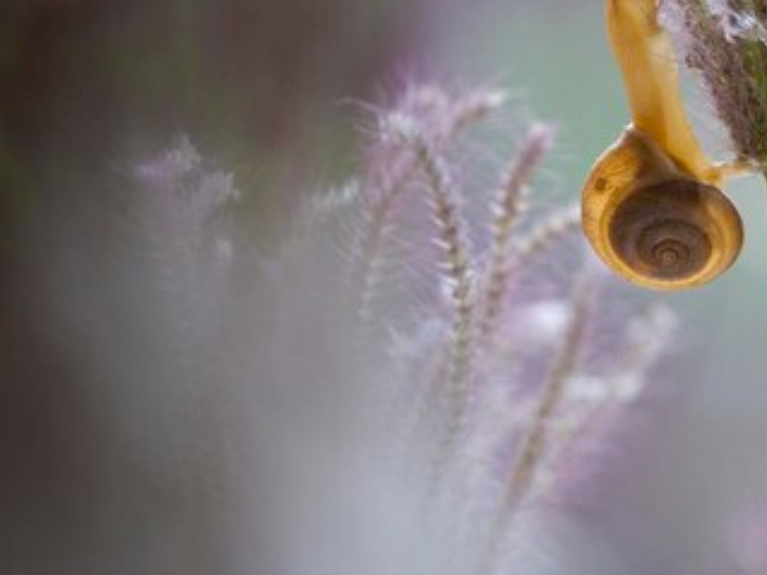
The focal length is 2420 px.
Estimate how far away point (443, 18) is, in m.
0.272
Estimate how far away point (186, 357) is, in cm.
24.5
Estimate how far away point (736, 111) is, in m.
0.213
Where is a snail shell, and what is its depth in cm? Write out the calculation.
Location: (657, 217)
Opposite edges: (595, 167), (724, 270)
Span in the image = √((724 - 595)² + (270 - 167)²) = 165 px
Physical span ≈ 1.5 cm
Depth = focal length × physical span / span in the image = 2420 × 1.5 / 165 = 22.0 cm
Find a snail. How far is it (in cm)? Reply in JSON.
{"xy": [655, 152], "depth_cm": 22.4}
